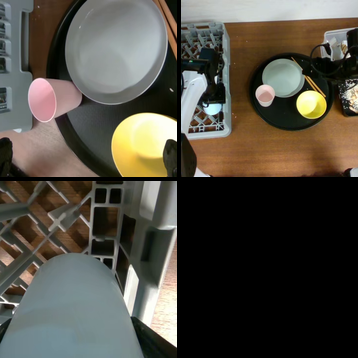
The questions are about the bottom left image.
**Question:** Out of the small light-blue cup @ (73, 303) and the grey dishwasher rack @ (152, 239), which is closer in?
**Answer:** small light-blue cup

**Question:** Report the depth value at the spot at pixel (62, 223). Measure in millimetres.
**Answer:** 84

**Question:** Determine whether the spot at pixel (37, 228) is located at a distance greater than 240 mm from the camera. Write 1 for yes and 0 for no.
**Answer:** 0

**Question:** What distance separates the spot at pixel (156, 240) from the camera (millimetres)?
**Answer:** 92

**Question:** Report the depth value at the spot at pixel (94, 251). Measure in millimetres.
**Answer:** 176

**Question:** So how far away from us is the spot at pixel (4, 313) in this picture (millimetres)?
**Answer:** 222

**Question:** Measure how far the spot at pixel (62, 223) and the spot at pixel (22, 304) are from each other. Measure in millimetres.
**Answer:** 46

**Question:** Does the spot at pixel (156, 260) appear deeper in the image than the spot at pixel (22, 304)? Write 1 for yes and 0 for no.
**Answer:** 1

